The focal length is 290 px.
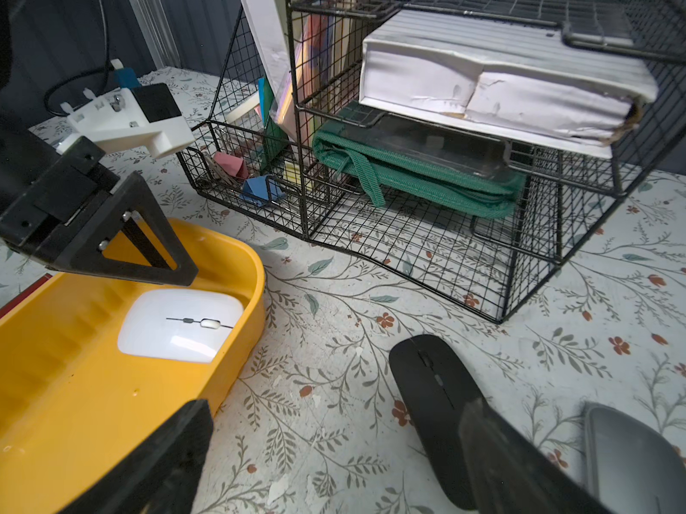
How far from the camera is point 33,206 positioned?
14.7 centimetres

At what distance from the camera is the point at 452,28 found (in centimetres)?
19.8

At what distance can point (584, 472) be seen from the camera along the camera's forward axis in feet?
0.682

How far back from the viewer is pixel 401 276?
29.2cm

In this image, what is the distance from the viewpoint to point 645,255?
0.325m

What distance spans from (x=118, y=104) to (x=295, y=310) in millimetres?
202

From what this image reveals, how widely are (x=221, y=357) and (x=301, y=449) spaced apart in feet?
0.293

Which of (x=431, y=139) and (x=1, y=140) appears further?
(x=431, y=139)

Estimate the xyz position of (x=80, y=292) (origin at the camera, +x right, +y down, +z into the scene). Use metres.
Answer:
(-0.223, 0.028, 0.242)

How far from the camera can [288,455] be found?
0.211 metres

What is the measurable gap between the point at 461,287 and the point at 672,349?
181mm

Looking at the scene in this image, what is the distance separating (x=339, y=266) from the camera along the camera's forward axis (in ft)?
1.029

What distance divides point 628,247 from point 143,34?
0.975m

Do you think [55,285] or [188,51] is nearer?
[55,285]

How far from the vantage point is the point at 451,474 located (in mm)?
194

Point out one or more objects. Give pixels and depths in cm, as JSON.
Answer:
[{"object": "black mouse", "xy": [425, 378], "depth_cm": 22.9}]

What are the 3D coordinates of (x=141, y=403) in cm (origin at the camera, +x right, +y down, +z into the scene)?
(-16.0, 10.8, 22.8)

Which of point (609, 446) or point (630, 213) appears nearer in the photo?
point (609, 446)
